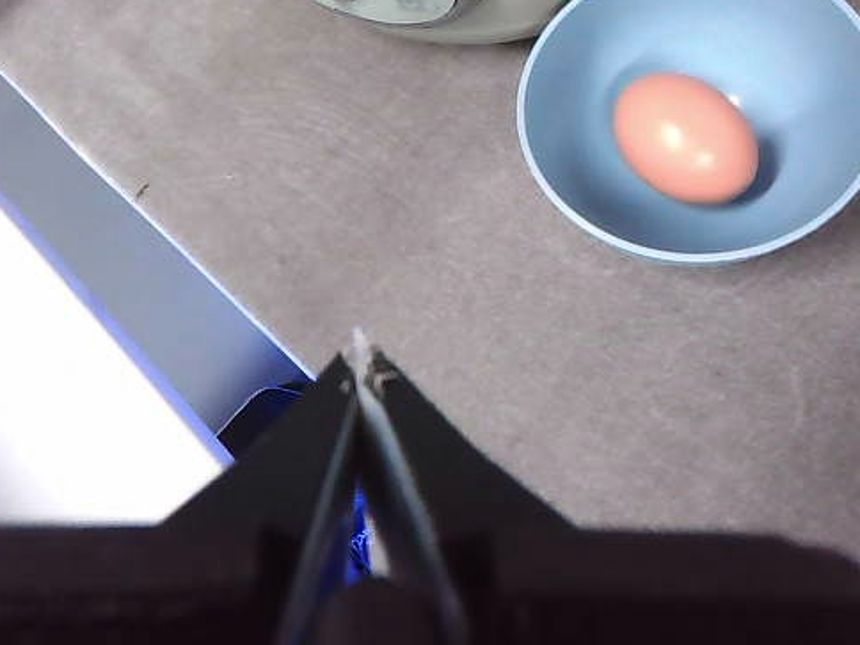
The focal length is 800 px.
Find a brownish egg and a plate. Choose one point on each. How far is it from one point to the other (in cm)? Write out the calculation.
Brownish egg: at (686, 137), depth ≈ 29.8 cm
Plate: at (571, 159), depth ≈ 32.0 cm
Gap across the image ≈ 3.7 cm
Depth gap = 32.0 - 29.8 = 2.2 cm
Total distance = sqrt(gap across the image^2 + depth gap^2) = sqrt(3.7^2 + 2.2^2) = 4.3 cm
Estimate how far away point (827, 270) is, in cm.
30.4
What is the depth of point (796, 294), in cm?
30.4
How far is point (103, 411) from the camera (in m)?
0.370
